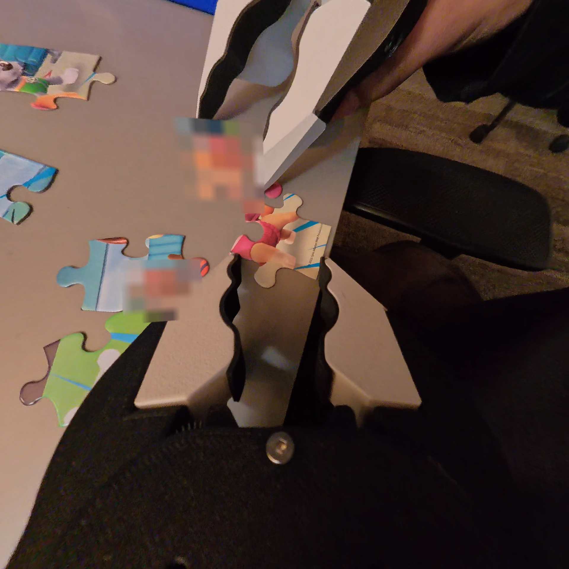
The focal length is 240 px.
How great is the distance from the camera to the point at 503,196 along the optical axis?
0.248 metres

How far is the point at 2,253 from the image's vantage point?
143 millimetres

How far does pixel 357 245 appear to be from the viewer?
3.002ft

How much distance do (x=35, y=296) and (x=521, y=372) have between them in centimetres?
26.8

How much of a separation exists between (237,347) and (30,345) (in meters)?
0.137

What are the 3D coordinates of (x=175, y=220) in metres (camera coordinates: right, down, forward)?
(-0.072, -0.042, 0.157)

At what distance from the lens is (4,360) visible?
129 millimetres

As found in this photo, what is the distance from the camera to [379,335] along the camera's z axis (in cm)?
8.3

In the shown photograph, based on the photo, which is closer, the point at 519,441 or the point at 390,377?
the point at 390,377

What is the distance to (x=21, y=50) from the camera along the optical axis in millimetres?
182

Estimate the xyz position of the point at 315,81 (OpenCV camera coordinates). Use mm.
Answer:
(14, -94, 111)

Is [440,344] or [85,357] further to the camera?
[440,344]

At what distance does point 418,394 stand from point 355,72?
0.126 metres

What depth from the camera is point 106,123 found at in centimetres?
17.2

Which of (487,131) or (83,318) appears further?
(487,131)

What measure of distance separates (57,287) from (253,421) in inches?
5.44

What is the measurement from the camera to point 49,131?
0.167 m
